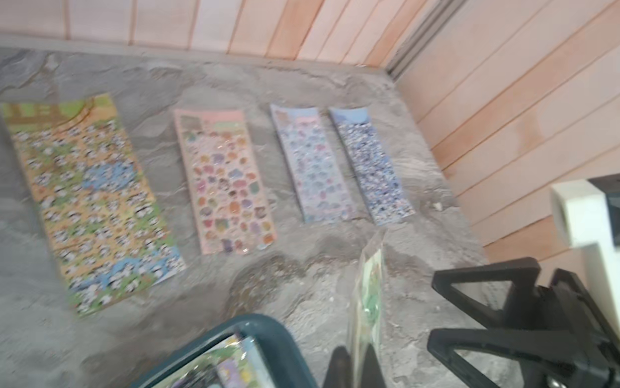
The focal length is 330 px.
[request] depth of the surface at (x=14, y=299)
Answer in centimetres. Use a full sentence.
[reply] The surface at (x=14, y=299) is at a depth of 32.1 cm.
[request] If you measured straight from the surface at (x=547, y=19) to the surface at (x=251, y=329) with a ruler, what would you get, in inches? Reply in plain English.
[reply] Straight-line distance, the surface at (x=547, y=19) to the surface at (x=251, y=329): 25.6 in.
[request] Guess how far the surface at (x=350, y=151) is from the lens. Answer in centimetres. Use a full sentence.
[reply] The surface at (x=350, y=151) appears at a camera distance of 57.1 cm.
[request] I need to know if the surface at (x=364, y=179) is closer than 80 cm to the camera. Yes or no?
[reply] Yes
